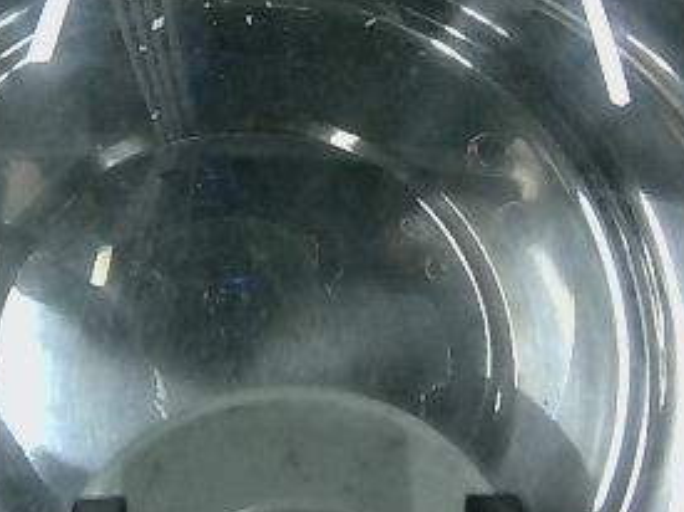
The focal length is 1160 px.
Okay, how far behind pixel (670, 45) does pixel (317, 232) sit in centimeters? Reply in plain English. Approximately 7.3 centimeters.
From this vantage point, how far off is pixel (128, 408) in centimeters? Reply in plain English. It's roughly 23.9 centimeters from the lens.
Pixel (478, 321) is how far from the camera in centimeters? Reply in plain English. Somewhere near 27.7 centimeters.
